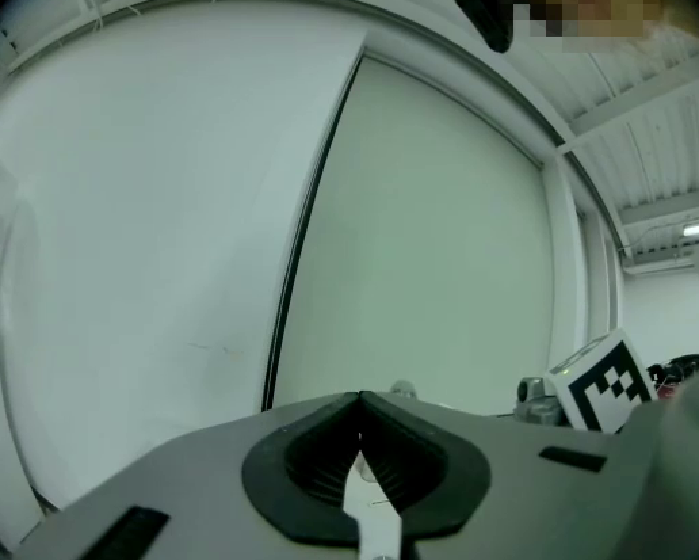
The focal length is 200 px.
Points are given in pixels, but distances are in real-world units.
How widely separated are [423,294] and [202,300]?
63.5 centimetres

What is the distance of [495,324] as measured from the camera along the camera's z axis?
29.92 inches

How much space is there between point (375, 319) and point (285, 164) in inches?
19.41

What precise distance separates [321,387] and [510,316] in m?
0.893

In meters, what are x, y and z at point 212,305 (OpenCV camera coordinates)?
(-0.278, 0.047, 0.370)

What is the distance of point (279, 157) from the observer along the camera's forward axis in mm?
458

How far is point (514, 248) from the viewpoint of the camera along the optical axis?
88.5 cm

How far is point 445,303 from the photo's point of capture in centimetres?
69.7

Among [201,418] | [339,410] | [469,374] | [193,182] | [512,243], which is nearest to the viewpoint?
[339,410]

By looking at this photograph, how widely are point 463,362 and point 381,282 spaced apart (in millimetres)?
461

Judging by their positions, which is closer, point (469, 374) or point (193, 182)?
point (193, 182)

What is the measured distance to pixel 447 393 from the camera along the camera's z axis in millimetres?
641

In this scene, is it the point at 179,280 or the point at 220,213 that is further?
the point at 220,213

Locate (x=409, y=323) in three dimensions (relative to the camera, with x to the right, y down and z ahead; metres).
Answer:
(0.199, 0.142, 0.645)

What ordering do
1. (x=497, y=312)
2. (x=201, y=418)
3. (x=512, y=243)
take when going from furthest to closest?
(x=512, y=243) > (x=497, y=312) > (x=201, y=418)

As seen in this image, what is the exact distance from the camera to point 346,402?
3.72 inches

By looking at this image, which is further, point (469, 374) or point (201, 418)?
point (469, 374)

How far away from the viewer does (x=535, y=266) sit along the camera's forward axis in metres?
0.934

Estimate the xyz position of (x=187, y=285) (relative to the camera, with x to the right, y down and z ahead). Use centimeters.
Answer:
(-33.3, 0.5, 36.3)

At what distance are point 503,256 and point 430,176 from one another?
1.697 ft

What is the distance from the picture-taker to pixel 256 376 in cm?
36.7

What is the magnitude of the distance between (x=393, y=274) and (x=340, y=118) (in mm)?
675

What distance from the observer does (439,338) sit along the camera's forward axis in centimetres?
66.7
